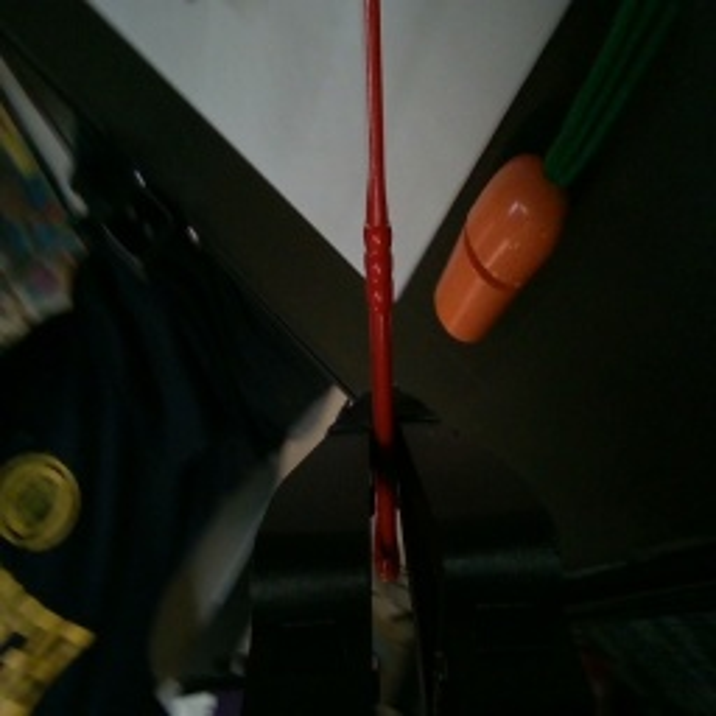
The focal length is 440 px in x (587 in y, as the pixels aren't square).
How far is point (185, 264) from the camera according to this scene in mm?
388

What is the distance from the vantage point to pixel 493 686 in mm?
64

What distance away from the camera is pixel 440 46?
184mm

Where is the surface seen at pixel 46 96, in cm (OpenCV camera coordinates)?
(-26.8, -16.8, 36.9)

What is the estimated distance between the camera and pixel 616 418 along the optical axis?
0.234 m

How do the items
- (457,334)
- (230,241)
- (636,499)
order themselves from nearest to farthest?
(457,334)
(636,499)
(230,241)

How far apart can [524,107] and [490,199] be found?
3.0 cm

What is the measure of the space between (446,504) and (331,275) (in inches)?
8.96

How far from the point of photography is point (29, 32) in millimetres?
333

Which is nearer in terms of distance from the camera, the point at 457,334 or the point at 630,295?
the point at 630,295

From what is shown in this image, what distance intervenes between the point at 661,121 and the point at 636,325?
0.071 metres

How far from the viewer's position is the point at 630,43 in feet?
0.457

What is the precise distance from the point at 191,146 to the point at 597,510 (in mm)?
327

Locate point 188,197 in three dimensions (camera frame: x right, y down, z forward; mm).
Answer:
(-132, -93, 334)

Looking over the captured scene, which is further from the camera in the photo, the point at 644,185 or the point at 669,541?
the point at 669,541

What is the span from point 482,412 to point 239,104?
0.209 m

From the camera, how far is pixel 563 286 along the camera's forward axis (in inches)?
8.30

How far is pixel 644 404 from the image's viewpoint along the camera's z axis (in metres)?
0.221

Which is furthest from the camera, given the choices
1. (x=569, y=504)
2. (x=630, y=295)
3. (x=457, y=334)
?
(x=569, y=504)

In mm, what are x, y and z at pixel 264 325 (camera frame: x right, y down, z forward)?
(-84, -22, 378)

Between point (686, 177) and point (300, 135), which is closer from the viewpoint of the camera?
point (686, 177)

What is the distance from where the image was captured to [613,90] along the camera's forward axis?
14.6cm

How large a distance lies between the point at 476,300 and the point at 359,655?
160mm
